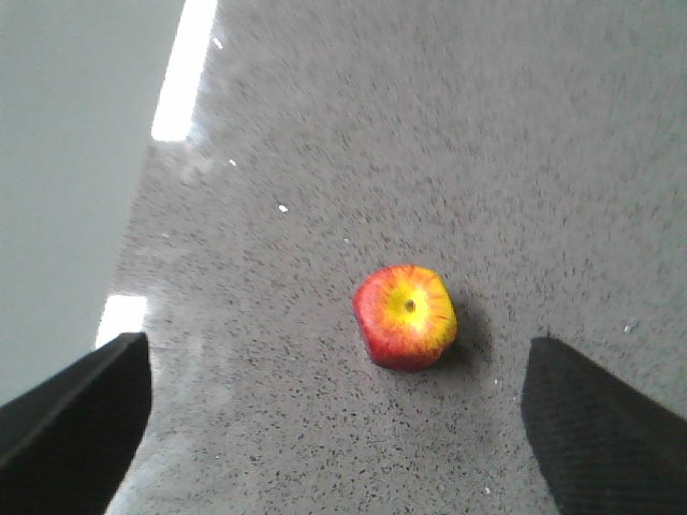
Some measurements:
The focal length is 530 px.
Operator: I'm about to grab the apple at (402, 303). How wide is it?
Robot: Just about 58 millimetres.
